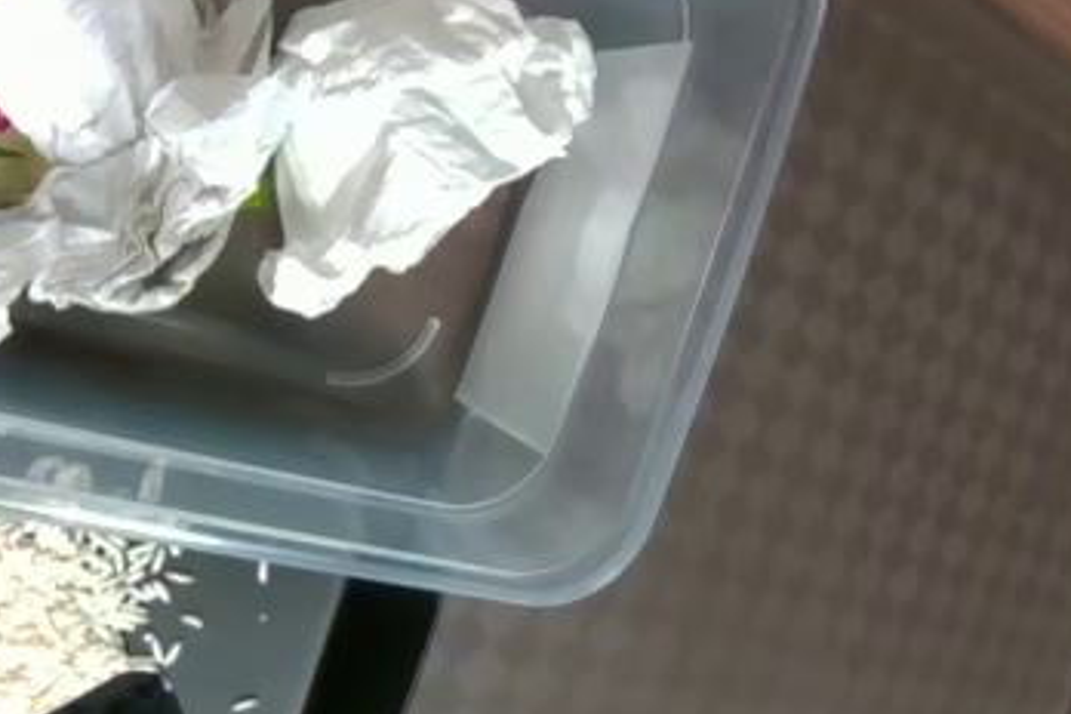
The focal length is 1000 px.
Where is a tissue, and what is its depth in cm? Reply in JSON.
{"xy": [441, 87], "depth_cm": 18.5}
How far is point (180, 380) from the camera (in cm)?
22.8
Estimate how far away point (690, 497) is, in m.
0.298
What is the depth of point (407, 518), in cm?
17.5
